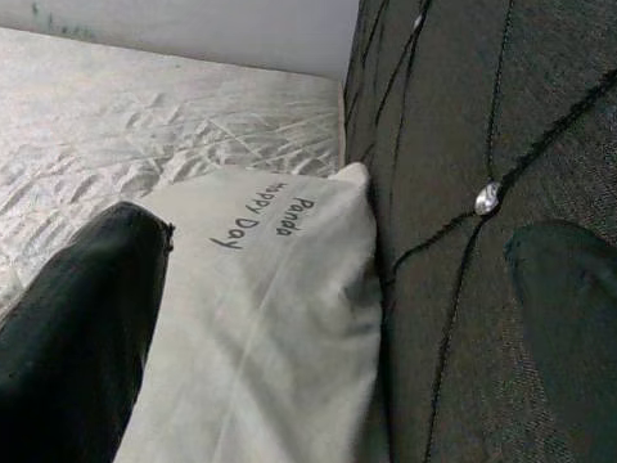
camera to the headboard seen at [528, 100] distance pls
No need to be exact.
25 cm
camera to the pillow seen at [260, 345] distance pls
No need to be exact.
38 cm
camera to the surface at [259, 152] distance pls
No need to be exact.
95 cm
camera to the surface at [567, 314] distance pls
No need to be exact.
8 cm
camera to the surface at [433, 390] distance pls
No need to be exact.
30 cm
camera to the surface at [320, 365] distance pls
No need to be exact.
38 cm
